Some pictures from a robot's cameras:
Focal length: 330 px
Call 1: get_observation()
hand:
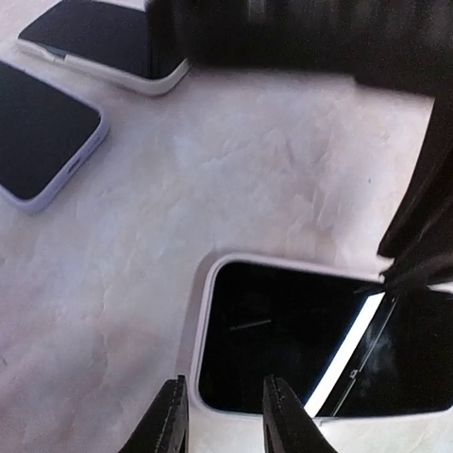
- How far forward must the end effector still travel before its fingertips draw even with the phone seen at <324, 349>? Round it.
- 0.05 m
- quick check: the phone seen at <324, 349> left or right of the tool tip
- right
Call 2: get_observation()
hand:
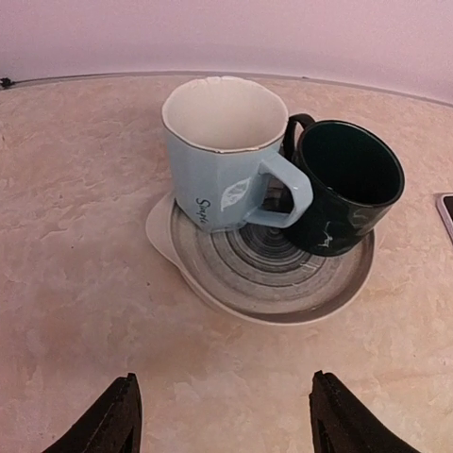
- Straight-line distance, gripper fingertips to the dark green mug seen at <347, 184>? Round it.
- 0.24 m
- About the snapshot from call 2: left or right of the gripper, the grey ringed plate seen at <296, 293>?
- right
